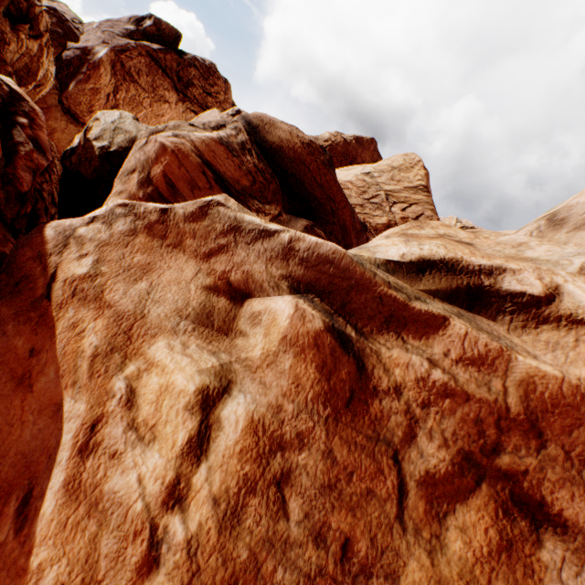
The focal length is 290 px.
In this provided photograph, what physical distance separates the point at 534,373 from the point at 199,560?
4.05m

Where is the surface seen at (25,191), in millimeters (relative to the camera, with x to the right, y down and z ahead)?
(-6634, -2506, 7258)

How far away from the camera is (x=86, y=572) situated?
3.13 m

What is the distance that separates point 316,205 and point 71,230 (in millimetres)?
8207

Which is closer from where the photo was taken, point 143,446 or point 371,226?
point 143,446

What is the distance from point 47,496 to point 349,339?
408cm

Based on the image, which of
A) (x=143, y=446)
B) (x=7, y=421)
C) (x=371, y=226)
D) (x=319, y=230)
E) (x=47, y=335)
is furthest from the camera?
(x=371, y=226)

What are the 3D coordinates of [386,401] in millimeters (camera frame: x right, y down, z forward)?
(1140, 1330, 3561)

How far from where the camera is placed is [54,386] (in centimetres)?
409

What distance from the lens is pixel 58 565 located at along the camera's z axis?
317cm

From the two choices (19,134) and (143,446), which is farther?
(19,134)

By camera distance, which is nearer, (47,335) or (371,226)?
(47,335)

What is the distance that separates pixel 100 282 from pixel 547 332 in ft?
20.1

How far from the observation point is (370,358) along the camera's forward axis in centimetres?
379

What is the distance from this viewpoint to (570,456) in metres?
2.99

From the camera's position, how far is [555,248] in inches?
168

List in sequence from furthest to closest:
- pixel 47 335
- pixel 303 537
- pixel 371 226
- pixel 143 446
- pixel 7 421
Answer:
1. pixel 371 226
2. pixel 47 335
3. pixel 7 421
4. pixel 143 446
5. pixel 303 537

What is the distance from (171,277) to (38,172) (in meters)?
5.99

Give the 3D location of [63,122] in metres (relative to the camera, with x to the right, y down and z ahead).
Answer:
(-19.68, -14.57, 25.14)

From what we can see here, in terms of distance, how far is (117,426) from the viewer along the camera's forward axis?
12.1 ft

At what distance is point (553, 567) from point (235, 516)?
3235 mm

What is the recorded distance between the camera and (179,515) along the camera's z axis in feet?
10.4

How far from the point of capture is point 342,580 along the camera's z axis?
303 cm
